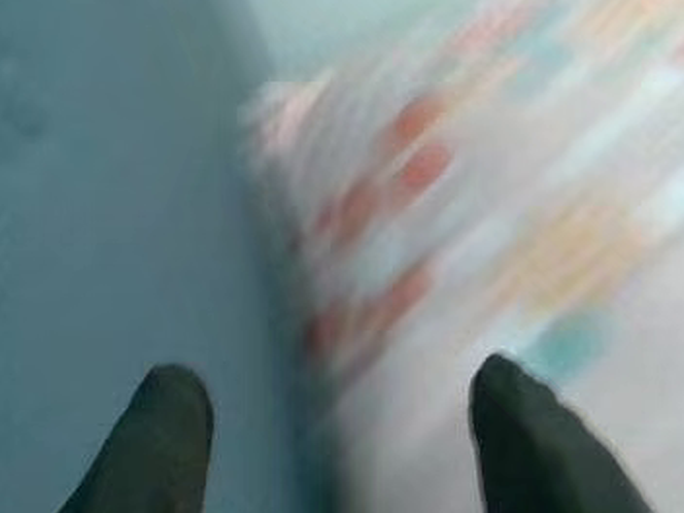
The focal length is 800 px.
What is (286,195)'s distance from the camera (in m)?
0.532

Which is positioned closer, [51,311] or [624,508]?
[624,508]

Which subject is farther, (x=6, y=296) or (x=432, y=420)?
(x=432, y=420)

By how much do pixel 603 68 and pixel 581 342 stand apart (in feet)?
0.549

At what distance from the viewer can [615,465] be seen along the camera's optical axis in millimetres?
82

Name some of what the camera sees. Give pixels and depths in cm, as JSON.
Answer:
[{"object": "pillow", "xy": [580, 280], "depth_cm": 28.4}]

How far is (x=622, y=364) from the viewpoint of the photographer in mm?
250

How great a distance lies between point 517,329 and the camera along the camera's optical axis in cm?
28.4

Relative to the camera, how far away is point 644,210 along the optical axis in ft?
0.968

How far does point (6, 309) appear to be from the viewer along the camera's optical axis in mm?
170

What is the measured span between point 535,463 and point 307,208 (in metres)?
0.415

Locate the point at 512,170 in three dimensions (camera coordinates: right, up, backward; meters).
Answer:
(0.072, 0.036, -0.353)

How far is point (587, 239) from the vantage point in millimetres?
297

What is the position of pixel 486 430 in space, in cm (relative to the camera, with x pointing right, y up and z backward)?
(1.7, -2.1, -9.6)

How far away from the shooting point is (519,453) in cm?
8.7

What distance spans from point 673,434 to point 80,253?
0.171 metres

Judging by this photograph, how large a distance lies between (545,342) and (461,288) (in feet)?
0.178
